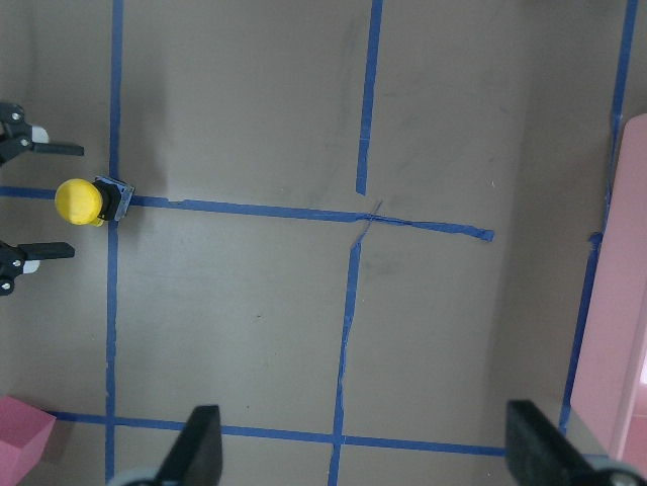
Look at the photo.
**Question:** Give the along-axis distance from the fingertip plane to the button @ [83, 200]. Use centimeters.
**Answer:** 23.2 centimeters

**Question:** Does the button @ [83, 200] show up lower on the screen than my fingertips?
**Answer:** no

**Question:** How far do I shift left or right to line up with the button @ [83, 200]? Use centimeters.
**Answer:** left 21.3 centimeters

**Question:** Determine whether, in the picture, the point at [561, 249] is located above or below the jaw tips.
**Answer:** above

